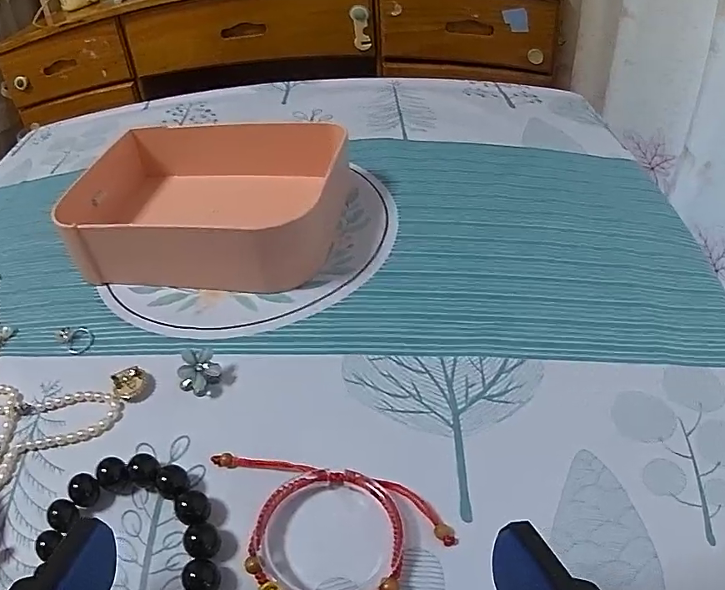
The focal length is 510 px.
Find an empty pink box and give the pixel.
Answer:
(197, 219)

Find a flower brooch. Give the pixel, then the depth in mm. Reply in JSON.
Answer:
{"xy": [203, 373], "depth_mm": 243}

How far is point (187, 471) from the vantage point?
0.21m

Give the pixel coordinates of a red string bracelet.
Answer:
(330, 545)

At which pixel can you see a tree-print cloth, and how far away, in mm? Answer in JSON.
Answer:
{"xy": [531, 446], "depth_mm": 214}

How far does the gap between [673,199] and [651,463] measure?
442mm

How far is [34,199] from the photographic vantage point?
0.40 meters

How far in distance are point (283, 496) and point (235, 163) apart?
0.27 metres

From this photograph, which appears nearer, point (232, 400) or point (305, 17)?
point (232, 400)

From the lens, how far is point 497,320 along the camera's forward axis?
0.881 feet

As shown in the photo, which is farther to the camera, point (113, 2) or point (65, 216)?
point (113, 2)

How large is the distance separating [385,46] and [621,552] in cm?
93.8

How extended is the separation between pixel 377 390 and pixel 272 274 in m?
0.09

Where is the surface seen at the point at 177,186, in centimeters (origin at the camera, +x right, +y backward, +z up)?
(-14.2, -37.9, 9.0)

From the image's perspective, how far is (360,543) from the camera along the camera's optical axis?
0.18 metres

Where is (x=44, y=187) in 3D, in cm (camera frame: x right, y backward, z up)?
(-29.5, -41.3, 11.7)

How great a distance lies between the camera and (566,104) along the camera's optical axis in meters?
0.50

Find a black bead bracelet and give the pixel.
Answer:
(147,554)

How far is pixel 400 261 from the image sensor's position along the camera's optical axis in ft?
0.99

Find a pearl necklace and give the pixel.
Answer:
[30, 427]

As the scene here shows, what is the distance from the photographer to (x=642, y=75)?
1.891 ft

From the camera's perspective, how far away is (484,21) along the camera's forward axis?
2.798 ft

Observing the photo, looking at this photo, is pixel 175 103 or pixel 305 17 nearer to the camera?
pixel 175 103
